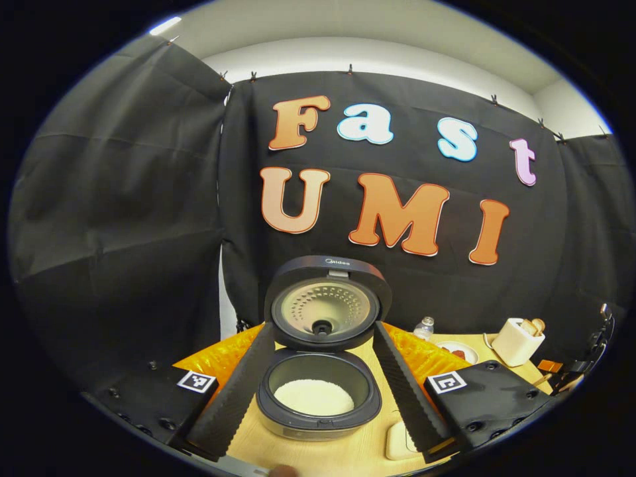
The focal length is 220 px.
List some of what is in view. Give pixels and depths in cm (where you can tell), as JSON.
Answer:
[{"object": "open rice cooker", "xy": [321, 351], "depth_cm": 39.5}, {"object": "toaster", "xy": [517, 341]}]

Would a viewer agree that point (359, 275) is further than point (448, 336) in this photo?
No

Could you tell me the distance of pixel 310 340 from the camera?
1.273 ft

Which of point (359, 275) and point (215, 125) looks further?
point (215, 125)

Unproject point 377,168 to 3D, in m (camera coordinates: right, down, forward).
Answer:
(0.235, -0.313, 0.770)

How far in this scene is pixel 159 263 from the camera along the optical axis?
64.6cm

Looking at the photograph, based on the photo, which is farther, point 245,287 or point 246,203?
point 245,287

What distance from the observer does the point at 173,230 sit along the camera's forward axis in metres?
0.71

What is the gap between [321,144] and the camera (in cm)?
81.2

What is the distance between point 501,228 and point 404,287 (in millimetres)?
545

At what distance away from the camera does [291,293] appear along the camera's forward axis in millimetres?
346

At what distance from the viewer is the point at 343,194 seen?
0.81 meters

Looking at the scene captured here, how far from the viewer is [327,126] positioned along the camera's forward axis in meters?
0.80

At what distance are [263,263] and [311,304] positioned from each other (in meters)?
0.73

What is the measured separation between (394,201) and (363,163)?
213 mm

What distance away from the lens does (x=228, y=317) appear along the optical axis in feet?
3.63

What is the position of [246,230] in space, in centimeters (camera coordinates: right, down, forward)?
(-36.1, -4.8, 102.1)

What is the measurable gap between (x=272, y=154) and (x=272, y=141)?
0.246 ft
